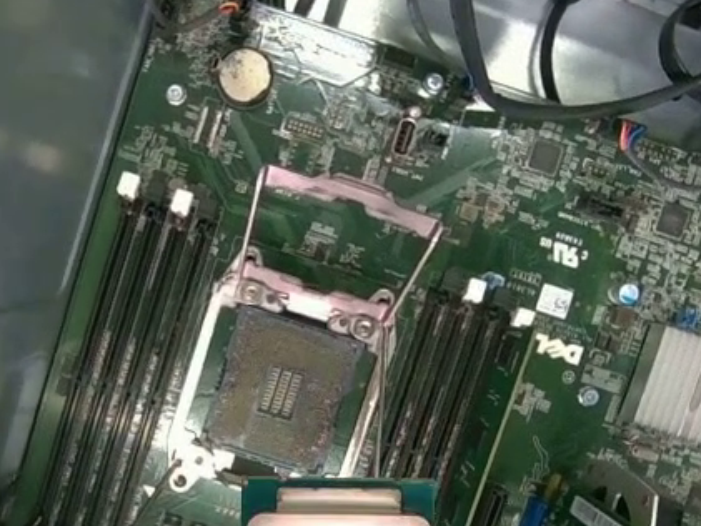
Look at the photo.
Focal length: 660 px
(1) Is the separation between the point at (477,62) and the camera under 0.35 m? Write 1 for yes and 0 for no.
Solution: 1
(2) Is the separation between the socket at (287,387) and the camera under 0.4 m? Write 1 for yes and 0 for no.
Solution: 1
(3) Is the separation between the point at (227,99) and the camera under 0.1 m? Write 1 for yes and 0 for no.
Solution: 0
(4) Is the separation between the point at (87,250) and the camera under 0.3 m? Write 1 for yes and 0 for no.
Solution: 1
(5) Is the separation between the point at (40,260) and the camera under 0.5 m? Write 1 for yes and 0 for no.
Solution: 1
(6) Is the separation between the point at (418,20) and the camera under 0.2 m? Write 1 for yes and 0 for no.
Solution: 0
